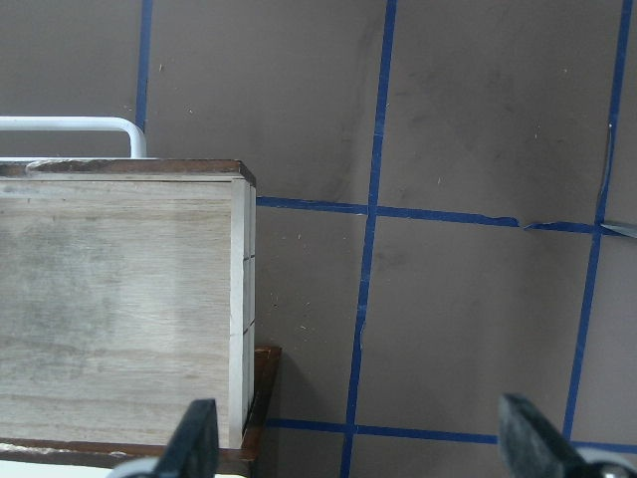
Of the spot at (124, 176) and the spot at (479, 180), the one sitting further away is the spot at (479, 180).
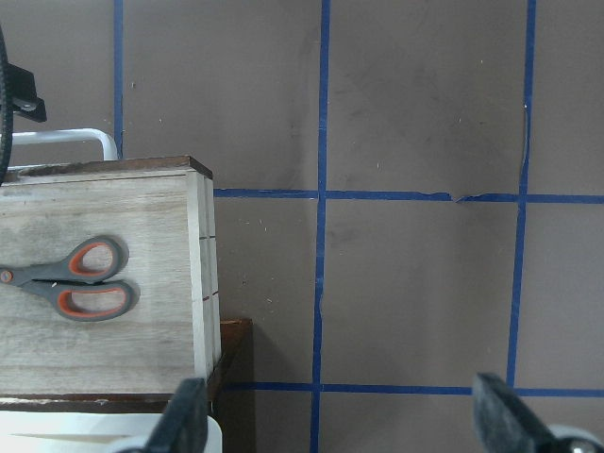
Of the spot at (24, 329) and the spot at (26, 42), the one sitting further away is the spot at (26, 42).
